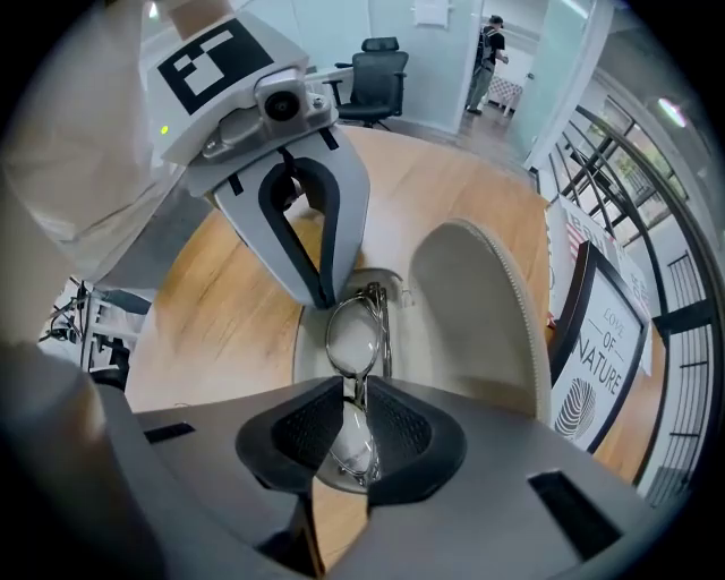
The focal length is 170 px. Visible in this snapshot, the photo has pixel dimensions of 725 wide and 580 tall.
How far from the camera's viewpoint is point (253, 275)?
182 millimetres

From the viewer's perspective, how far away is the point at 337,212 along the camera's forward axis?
0.10m

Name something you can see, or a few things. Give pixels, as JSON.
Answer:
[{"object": "open glasses case", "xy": [476, 306]}]

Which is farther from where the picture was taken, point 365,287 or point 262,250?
point 365,287

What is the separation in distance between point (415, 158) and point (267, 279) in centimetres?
26.8

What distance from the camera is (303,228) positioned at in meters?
0.20

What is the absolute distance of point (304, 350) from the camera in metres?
0.14

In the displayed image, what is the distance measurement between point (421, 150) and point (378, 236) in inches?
7.58

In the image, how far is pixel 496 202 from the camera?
0.571 feet

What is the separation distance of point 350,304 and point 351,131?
1.121 ft

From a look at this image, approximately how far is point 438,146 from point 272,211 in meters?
0.30

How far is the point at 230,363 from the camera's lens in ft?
0.50

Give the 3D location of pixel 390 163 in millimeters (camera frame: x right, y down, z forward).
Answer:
(46, -187, 216)

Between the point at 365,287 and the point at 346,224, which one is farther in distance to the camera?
the point at 365,287

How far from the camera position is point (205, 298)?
0.18 m

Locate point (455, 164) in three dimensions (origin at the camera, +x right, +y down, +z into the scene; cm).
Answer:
(14.6, -18.9, 20.3)

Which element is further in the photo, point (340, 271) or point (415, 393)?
point (340, 271)

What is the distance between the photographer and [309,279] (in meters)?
0.10
